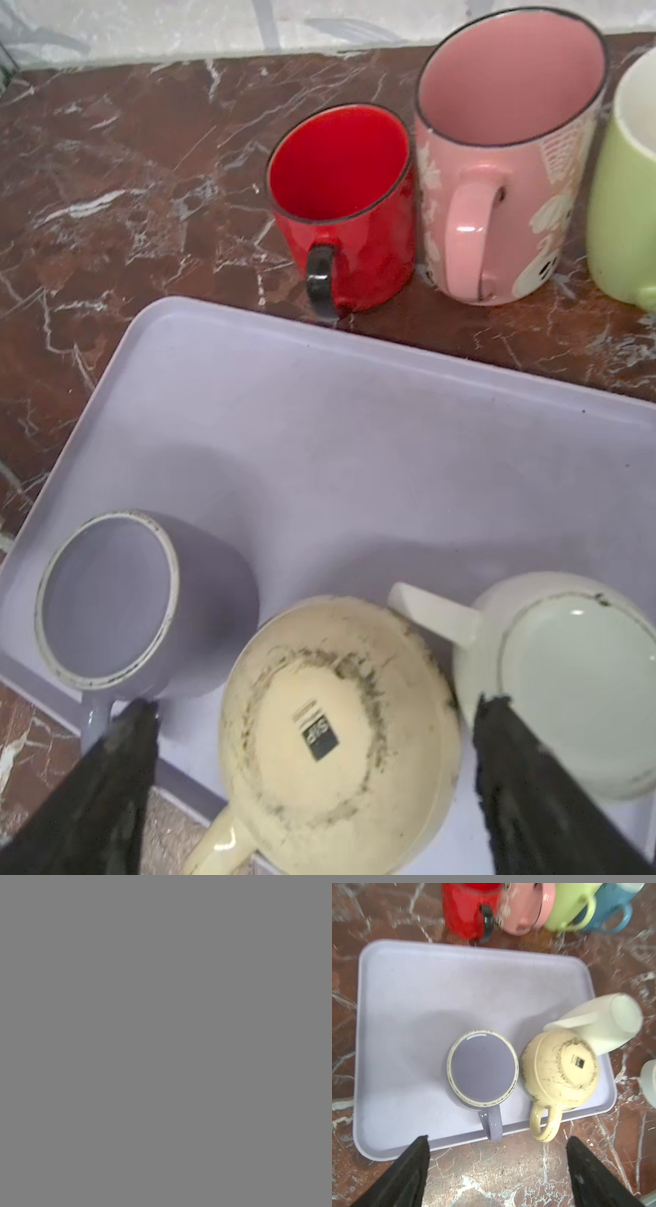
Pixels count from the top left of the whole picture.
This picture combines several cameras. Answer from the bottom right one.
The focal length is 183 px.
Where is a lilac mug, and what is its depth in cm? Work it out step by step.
Pixel: (482, 1069)
Edge pixels: (446, 1073), (512, 1091)
Apparent size = sqrt((512 - 446)^2 + (1091 - 1073)^2) = 68 px
True size: about 6.8 cm
Depth = focal length * true size / apparent size = 183 * 6.8 / 68 = 18.3 cm
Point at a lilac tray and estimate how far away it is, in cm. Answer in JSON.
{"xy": [466, 989], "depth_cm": 28.9}
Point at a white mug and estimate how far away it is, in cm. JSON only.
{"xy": [604, 1024], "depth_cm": 23.2}
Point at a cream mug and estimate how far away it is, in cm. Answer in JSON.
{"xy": [560, 1070], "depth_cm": 20.4}
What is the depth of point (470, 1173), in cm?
23.8
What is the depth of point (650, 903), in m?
0.503
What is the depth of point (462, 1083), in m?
0.174
